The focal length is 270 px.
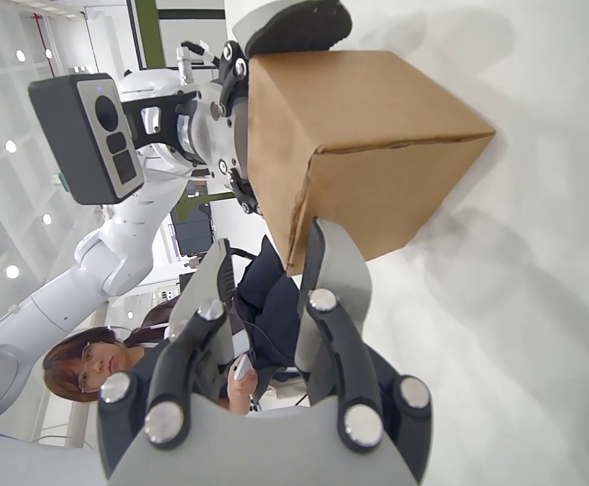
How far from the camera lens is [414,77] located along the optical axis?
127mm

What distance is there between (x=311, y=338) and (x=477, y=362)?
0.113 meters

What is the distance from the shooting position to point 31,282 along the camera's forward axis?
4.173 meters

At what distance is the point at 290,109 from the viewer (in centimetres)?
9.8

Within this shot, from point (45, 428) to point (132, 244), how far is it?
17.641ft

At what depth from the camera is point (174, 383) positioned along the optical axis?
6.2 centimetres

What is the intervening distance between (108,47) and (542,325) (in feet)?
24.200

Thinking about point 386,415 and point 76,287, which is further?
point 76,287

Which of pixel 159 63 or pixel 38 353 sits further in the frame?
pixel 159 63

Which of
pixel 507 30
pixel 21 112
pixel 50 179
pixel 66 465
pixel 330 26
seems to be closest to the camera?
pixel 507 30

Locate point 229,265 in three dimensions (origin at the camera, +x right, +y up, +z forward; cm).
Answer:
(-2.9, -0.9, 11.1)

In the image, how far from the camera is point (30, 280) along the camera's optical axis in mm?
4159

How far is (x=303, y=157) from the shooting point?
95mm

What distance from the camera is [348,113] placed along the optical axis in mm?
99

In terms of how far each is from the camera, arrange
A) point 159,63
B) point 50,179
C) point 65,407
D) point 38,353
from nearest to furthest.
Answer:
1. point 38,353
2. point 159,63
3. point 65,407
4. point 50,179

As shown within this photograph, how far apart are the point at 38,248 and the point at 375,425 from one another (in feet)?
21.429

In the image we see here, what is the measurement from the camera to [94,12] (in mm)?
4508

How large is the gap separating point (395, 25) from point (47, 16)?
8.207 m

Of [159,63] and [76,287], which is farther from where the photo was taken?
[159,63]

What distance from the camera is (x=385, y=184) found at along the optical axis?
11.2cm

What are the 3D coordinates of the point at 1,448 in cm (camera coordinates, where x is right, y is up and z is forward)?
(-34.3, -24.4, 24.8)

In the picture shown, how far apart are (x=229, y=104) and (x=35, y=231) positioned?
6.428 meters

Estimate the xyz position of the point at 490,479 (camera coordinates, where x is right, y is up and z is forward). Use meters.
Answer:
(0.114, -0.136, 0.145)
